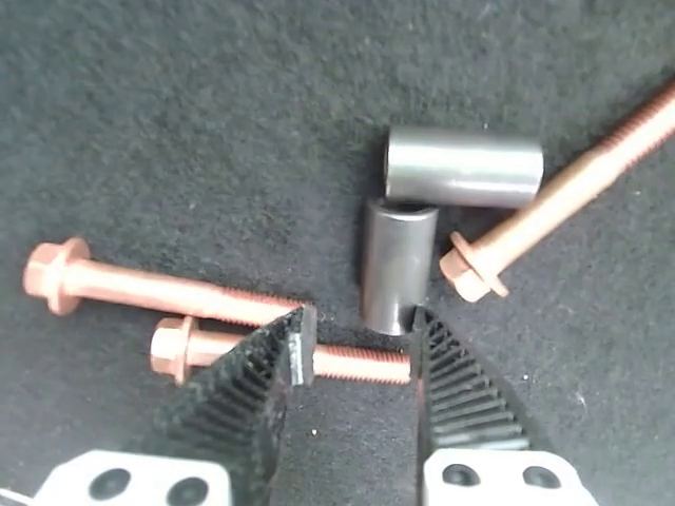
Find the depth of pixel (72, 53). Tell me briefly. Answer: Pixel (72, 53) is at a depth of 12.0 cm.
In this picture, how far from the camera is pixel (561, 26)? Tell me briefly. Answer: Pixel (561, 26) appears at a camera distance of 11.5 cm.
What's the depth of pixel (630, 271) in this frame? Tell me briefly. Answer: Judging by eye, pixel (630, 271) is 14.1 cm from the camera.
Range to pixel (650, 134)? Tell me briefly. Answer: Pixel (650, 134) appears at a camera distance of 12.1 cm.
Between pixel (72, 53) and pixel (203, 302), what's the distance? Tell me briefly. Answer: Pixel (72, 53) and pixel (203, 302) are 7.3 cm apart.
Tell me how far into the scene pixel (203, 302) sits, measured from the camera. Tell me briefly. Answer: Looking through the camera, pixel (203, 302) is about 14.2 cm away.
